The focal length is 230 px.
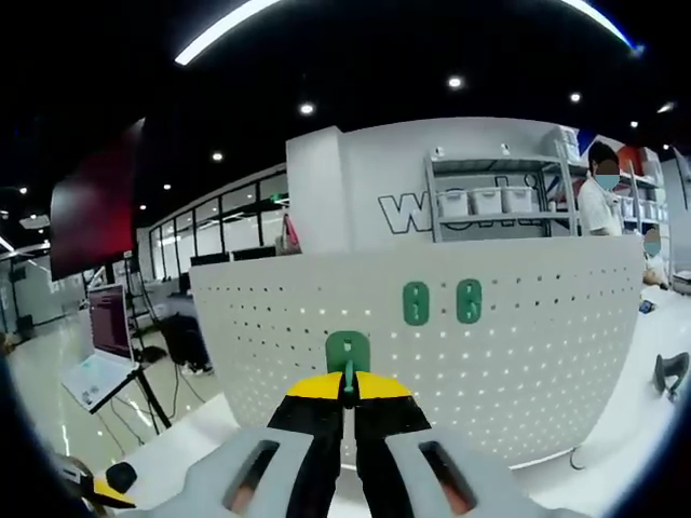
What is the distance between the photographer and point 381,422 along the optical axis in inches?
2.54

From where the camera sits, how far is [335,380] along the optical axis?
0.313ft

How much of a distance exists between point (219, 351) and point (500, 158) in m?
2.364

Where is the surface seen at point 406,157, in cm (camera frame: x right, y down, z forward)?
(67.6, -129.3, 240.9)

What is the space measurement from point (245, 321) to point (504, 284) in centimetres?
32.2

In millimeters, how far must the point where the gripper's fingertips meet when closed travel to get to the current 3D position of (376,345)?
110

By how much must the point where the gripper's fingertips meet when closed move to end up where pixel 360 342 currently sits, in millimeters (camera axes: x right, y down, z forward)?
(-5, -13, -5)

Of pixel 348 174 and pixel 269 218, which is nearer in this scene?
pixel 348 174

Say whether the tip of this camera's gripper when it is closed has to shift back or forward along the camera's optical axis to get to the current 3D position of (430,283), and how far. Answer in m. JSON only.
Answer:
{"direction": "forward", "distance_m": 0.077}

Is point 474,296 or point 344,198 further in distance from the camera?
point 344,198

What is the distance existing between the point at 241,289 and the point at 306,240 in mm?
2408

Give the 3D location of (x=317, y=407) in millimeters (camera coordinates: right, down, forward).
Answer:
(-11, 51, 71)

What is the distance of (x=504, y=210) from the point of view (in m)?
1.710

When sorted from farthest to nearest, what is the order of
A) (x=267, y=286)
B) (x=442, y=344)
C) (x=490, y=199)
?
(x=490, y=199) > (x=267, y=286) > (x=442, y=344)

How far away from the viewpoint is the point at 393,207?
253.9 cm

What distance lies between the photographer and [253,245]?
12.392 ft

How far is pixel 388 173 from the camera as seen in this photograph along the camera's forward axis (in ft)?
8.216

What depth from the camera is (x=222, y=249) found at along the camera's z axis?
407.9 centimetres

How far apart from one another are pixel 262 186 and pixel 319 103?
1825 millimetres

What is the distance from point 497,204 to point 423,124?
1375 millimetres

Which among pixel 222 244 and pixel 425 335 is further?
pixel 222 244

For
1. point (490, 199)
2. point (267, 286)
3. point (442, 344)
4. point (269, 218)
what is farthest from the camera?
point (269, 218)

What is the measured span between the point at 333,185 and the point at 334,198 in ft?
0.510

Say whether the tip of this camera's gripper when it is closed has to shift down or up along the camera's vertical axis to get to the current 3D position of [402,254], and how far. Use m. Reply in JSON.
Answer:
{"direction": "up", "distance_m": 0.067}

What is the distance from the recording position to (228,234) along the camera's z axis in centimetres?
398.3

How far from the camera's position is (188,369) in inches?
69.81

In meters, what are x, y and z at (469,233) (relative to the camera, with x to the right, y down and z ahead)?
(1.330, -0.367, 2.267)
